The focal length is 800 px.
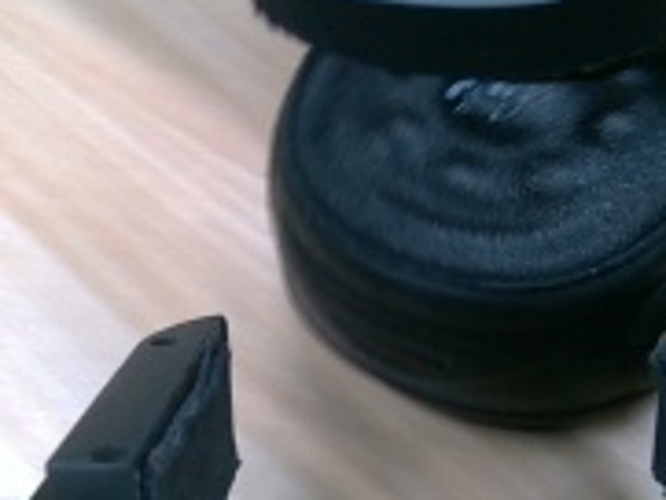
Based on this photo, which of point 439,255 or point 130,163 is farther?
point 130,163

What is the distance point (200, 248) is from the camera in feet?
0.463

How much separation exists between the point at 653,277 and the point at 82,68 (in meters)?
0.125

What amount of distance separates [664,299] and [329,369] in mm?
55

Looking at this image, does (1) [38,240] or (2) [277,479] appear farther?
(1) [38,240]

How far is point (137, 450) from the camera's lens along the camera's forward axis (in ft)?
0.217

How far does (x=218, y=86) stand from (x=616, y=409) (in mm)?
96

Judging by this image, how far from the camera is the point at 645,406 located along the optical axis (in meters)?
0.114

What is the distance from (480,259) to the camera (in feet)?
0.292

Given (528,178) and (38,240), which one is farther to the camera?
(38,240)

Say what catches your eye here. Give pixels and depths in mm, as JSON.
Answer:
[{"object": "sandal", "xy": [531, 218], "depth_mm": 90}]

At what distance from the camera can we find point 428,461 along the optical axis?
115 millimetres

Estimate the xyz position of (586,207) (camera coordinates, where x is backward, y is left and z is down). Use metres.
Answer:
(-0.090, -0.029, -0.005)

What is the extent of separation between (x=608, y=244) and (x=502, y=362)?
1.8cm

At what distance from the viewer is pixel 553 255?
88 mm

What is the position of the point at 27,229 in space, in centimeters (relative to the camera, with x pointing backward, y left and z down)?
(-14.9, 5.5, -0.3)

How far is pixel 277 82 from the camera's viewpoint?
0.520 ft

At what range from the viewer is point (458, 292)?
0.088 meters
